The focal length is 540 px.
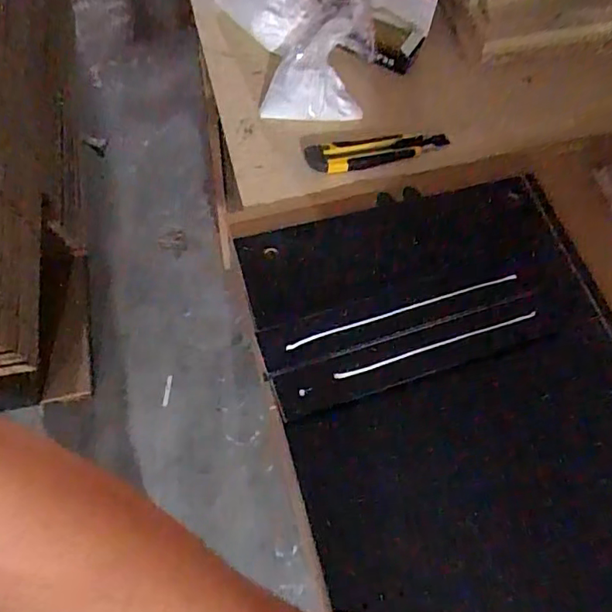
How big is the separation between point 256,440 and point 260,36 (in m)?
0.91

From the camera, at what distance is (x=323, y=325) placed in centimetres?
53.6

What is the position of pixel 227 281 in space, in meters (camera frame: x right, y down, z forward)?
(-0.221, -0.069, 1.528)

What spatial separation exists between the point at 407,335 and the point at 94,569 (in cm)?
34.9

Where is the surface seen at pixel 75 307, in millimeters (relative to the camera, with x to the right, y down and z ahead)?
(-598, 5, 1409)

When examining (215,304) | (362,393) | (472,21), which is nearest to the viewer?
(362,393)

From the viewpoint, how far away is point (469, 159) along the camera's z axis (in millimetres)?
679

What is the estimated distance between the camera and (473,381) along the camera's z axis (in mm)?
511

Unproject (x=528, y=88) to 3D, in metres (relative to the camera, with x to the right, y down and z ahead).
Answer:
(0.297, -0.290, 0.725)

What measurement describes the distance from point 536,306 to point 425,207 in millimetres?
164

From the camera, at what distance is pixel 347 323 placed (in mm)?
540

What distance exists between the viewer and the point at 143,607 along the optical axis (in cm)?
29.8

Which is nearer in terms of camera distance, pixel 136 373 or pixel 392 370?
pixel 392 370

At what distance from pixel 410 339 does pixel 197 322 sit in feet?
3.40

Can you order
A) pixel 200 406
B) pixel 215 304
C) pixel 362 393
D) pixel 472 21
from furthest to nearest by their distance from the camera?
pixel 215 304 → pixel 200 406 → pixel 472 21 → pixel 362 393

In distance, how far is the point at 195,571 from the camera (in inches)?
13.38

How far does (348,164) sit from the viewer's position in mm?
660

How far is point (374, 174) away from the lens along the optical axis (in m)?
0.67

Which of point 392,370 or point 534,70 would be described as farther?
point 534,70

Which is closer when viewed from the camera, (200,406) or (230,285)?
(200,406)

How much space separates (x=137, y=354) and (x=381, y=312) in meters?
1.08

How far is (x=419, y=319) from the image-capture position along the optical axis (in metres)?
0.55

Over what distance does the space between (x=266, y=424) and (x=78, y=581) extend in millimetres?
1067
